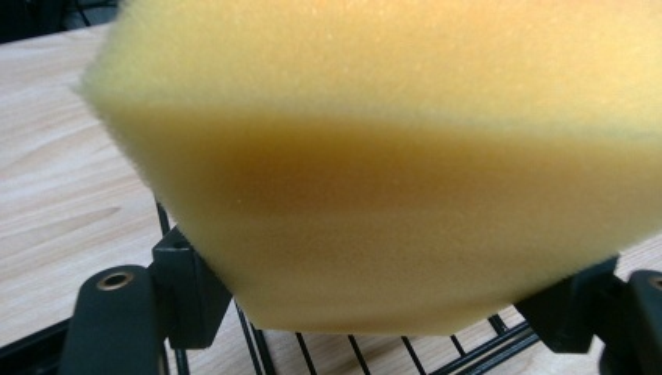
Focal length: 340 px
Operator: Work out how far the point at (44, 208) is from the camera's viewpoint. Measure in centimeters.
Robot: Looks like 18.7cm.
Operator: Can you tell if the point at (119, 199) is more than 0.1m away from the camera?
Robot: yes
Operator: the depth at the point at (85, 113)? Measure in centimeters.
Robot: The camera is 22.2cm from the point at (85, 113).
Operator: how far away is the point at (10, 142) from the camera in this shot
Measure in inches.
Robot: Approximately 8.2in.
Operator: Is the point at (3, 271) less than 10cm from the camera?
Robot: no
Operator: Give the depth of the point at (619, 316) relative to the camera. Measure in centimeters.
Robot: It's about 6.4cm away.
